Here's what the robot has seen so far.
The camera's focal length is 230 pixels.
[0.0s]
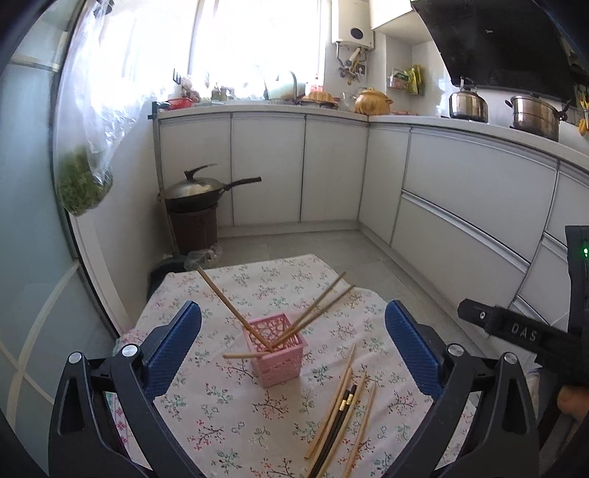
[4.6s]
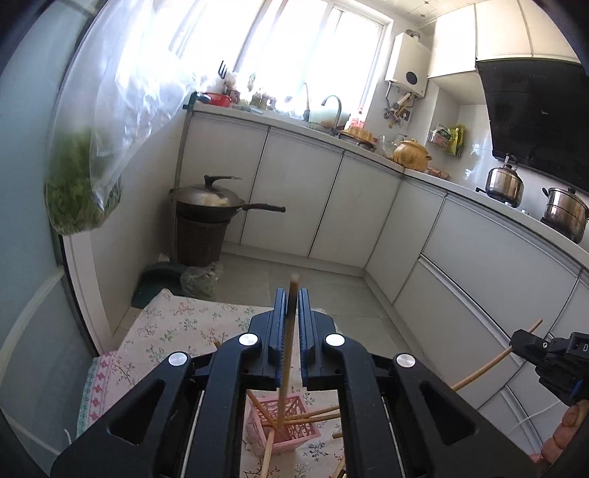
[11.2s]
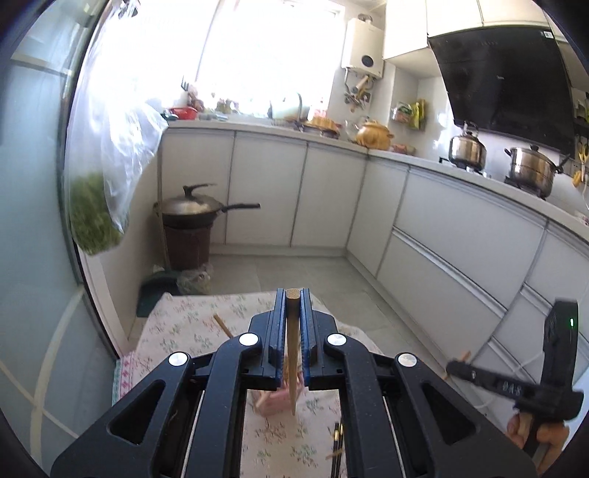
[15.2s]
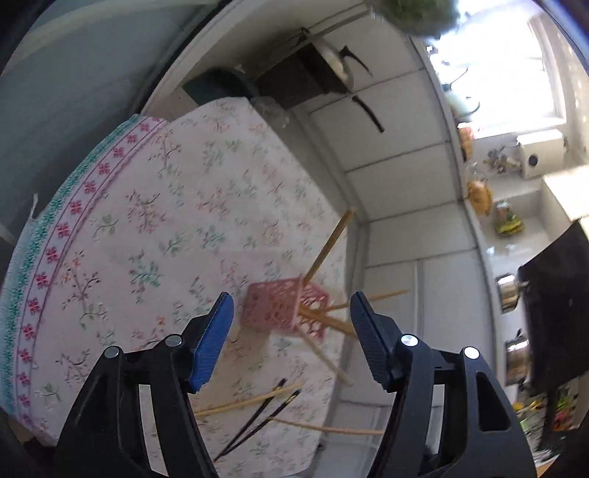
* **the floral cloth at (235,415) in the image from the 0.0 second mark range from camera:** 10.3 in
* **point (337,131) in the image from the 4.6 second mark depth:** 55.0 in
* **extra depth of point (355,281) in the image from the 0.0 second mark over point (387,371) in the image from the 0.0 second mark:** 27.2 in
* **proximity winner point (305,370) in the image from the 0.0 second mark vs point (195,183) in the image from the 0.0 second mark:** Point (305,370) in the image from the 0.0 second mark
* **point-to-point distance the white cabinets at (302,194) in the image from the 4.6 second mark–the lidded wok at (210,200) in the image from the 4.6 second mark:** 20.0 in
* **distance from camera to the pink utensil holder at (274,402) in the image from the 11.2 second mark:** 12.0 in
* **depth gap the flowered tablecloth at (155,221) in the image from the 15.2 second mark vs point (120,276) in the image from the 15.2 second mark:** 1.8 in
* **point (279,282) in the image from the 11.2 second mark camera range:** 48.2 in
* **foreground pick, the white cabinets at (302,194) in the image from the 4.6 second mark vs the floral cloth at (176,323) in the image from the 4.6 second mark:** The floral cloth
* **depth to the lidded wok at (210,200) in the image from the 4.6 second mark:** 32.9 in
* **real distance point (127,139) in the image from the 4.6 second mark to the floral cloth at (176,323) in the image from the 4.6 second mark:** 15.5 in
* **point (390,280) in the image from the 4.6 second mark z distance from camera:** 46.0 in
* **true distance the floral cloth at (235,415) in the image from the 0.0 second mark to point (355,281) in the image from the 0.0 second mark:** 33.8 in
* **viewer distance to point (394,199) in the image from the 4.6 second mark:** 49.4 in
